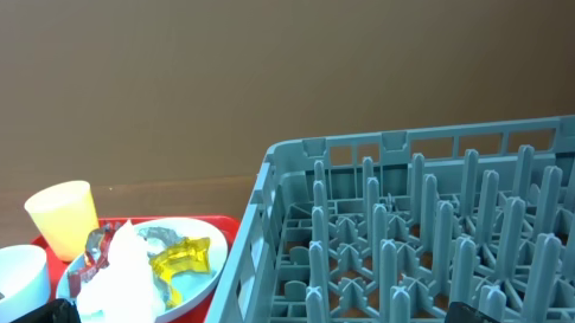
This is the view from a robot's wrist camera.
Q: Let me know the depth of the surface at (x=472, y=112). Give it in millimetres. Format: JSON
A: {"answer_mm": 586}
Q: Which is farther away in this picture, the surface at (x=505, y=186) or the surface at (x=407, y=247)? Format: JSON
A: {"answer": "surface at (x=505, y=186)"}
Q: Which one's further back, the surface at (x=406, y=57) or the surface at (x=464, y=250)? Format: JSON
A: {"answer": "surface at (x=406, y=57)"}
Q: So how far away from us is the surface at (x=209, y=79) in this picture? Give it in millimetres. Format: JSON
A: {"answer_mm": 602}
